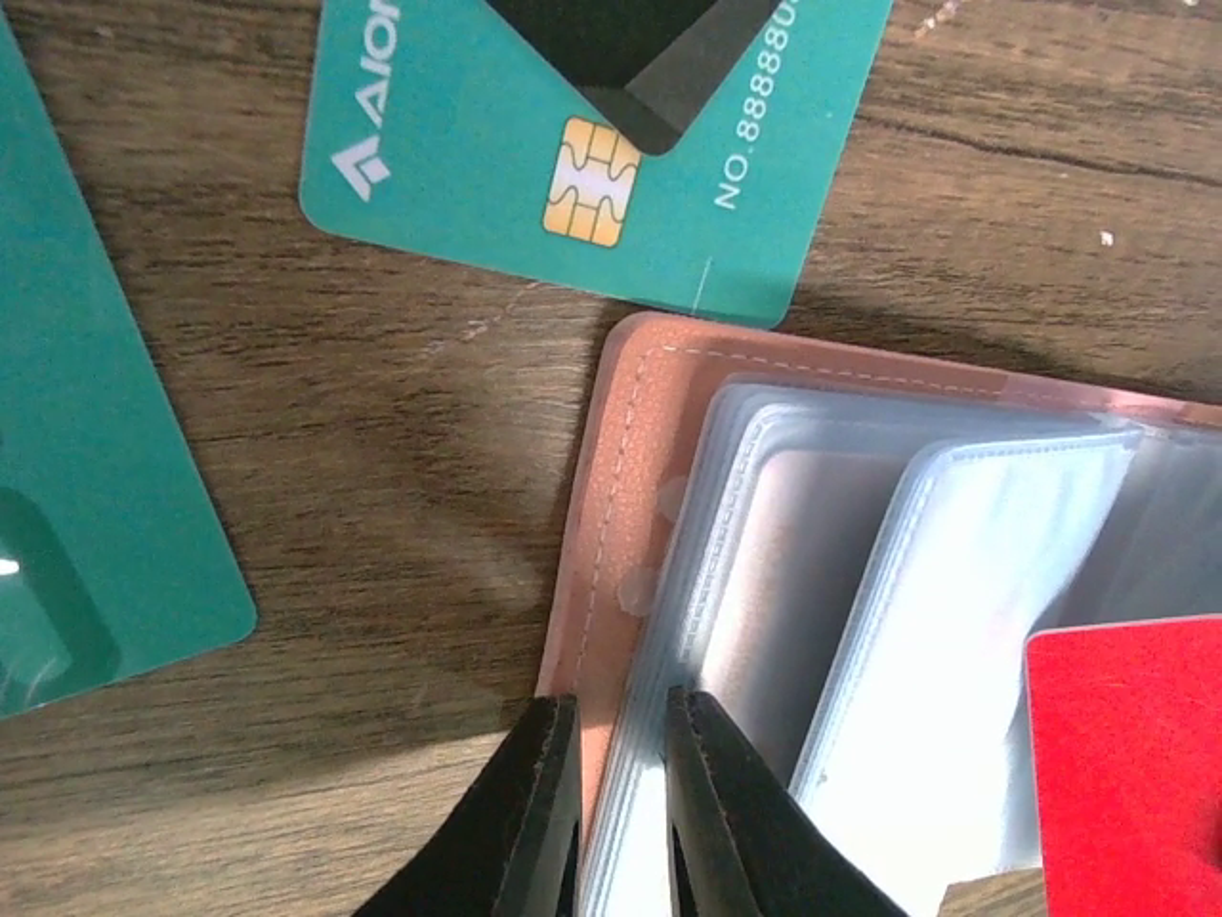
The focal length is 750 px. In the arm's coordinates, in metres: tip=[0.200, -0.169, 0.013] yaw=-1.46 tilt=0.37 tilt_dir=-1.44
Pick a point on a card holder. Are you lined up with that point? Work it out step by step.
Card holder: pixel (631, 497)
Spot straight below the gripper: (621, 734)
Error right in the image ≈ 0.004 m
Error up in the image ≈ 0.031 m
Image right, in the arm's axes = (cos(yaw), sin(yaw)) = (cos(-1.46), sin(-1.46)) = (0.111, -0.994)
Image up, in the arm's axes = (-sin(yaw), cos(yaw)) = (0.994, 0.111)
Move = error right · image right + error up · image up = 0.004 · (0.111, -0.994) + 0.031 · (0.994, 0.111) = (0.031, -0.001) m
New position = tip + move = (0.200, -0.169) + (0.031, -0.001) = (0.231, -0.170) m
Length of the move = √(0.031² + (-0.001)²) = 0.031 m
Lined up (within 0.02 m)? 0.031 ≥ 0.02, so no
